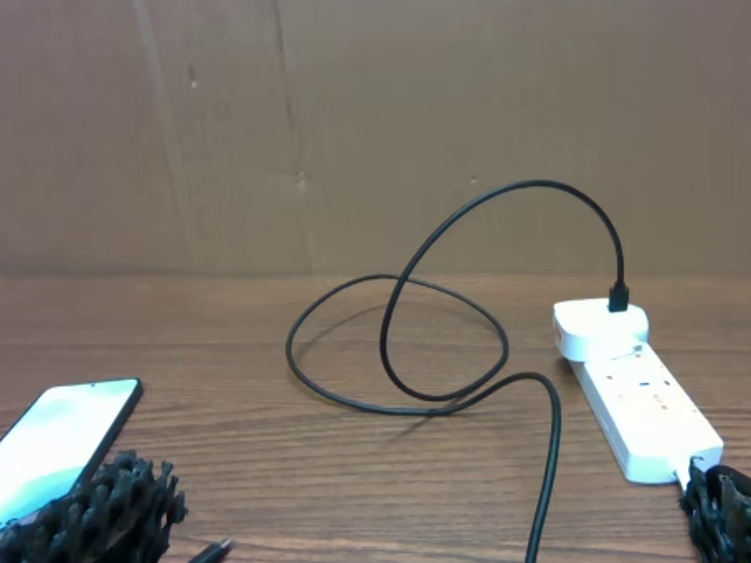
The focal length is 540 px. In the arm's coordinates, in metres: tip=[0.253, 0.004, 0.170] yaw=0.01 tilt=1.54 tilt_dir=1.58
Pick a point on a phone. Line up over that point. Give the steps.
Phone: at (50, 453)
Going straight down, the gripper lands: below the picture
Error right in the picture ≈ -0.267 m
Error up in the picture ≈ 0.201 m
Picture right, in the arm's axes = (cos(yaw), sin(yaw)) = (cos(0.01), sin(0.01)) = (1.000, 0.010)
Picture up, in the arm's axes = (-sin(yaw), cos(yaw)) = (-0.010, 1.000)
Move = error right * picture right + error up * picture up = -0.267 * (1.000, 0.010) + 0.201 * (-0.010, 1.000) = (-0.269, 0.198) m
Goal = tip + move = (0.253, 0.004) + (-0.269, 0.198) = (-0.016, 0.202) m
Distance to move = sqrt((-0.269)^2 + 0.198^2) = 0.334 m
Lined up to begin with (within 0.02 m)? 0.334 >= 0.02, so no
